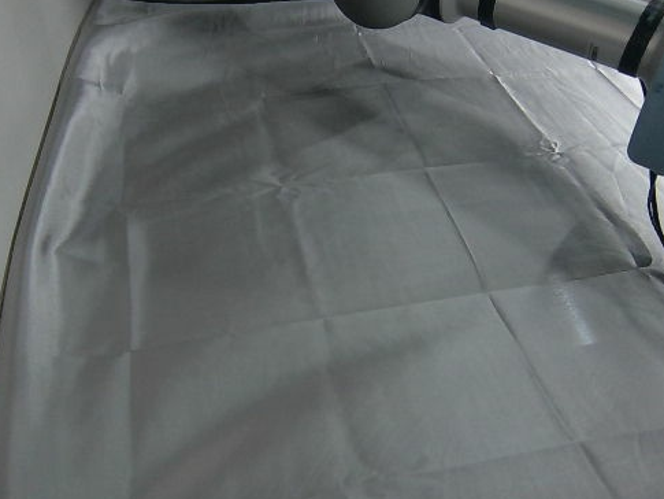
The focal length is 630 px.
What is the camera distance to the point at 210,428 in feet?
1.603

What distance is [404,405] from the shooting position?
0.505 meters

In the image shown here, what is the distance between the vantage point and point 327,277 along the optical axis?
0.613m

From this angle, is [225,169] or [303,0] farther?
[303,0]

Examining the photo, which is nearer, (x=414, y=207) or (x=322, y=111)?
(x=414, y=207)

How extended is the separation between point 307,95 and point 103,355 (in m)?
0.480

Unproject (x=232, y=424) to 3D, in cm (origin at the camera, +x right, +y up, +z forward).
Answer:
(-7.8, -13.6, 49.0)

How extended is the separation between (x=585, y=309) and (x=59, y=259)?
51.4 centimetres

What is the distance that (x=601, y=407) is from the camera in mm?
509

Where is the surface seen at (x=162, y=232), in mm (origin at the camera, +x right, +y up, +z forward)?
(-179, 18, 663)

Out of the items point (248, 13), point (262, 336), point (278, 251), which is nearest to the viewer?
point (262, 336)

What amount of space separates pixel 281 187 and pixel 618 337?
0.379m

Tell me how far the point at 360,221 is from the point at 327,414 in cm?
24.5

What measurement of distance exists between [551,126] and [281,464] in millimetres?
577

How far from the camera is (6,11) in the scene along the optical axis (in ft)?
2.128

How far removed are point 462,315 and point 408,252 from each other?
94mm

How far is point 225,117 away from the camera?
829 millimetres

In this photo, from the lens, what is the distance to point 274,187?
2.366 feet

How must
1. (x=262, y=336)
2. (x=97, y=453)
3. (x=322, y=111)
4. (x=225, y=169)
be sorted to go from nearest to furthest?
1. (x=97, y=453)
2. (x=262, y=336)
3. (x=225, y=169)
4. (x=322, y=111)

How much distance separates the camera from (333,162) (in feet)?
2.486

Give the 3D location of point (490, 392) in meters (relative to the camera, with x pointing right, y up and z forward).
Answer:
(0.129, -0.116, 0.517)

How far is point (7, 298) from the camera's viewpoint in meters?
0.577

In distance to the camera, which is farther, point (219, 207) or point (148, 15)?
point (148, 15)
